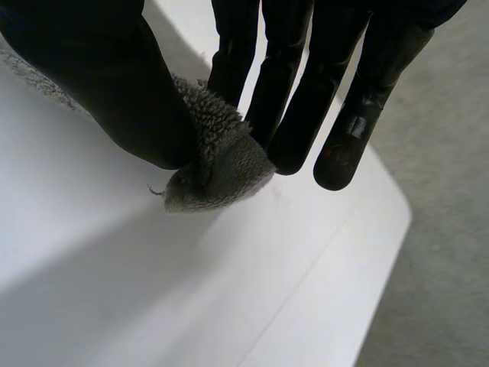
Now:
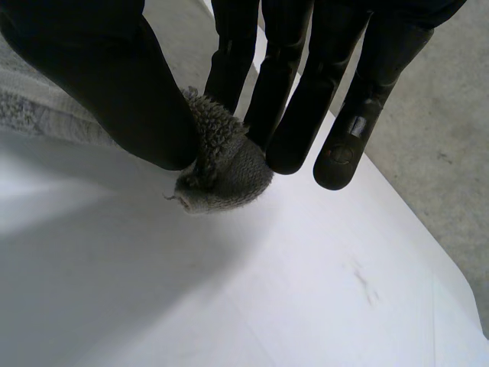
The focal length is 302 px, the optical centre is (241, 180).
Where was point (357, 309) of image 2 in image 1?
[263, 209]
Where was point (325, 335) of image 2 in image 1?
[227, 219]
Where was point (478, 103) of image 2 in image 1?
[434, 52]
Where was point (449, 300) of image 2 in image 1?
[371, 218]
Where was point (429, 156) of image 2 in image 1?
[390, 100]
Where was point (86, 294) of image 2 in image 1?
[72, 177]
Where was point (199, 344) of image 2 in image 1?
[134, 208]
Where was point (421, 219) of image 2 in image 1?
[379, 156]
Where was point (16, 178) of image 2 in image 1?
[34, 117]
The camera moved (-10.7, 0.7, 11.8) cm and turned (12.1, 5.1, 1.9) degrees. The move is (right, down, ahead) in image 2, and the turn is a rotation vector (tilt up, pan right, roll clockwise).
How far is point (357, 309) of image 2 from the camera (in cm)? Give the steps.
In image 1: (263, 209)
Lens distortion: small
With the camera's turn undone = (263, 209) rotated by (-12.1, -5.1, -1.9) degrees = (238, 275)
Shift in x = 238 - 357 = -119 px
Pixels from centre = 238 - 241 = -3 px
Depth = (focal length × move right - pixels from centre × move ahead) / shift = (302 × (-10.7) - (-3) × 11.8) / (-119) = (-3231.4 - (-35.4)) / (-119) = -3196 / (-119) = 26.9 cm
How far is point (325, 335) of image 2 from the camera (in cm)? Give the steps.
In image 1: (227, 219)
Lens distortion: small
With the camera's turn undone = (227, 219) rotated by (-12.1, -5.1, -1.9) degrees = (201, 288)
Shift in x = 201 - 325 = -124 px
Pixels from centre = 201 - 241 = -40 px
Depth = (focal length × move right - pixels from centre × move ahead) / shift = (302 × (-10.7) - (-40) × 11.8) / (-124) = (-3231.4 - (-472)) / (-124) = -2759.4 / (-124) = 22.3 cm
